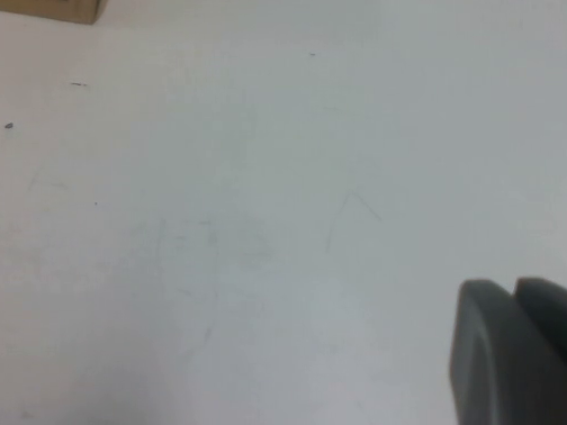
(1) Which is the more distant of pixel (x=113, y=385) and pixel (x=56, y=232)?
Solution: pixel (x=56, y=232)
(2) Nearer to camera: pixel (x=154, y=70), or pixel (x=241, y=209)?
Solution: pixel (x=241, y=209)
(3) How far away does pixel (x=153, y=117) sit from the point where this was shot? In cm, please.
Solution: 33.3 cm
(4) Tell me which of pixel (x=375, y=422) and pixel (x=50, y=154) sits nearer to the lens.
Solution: pixel (x=375, y=422)
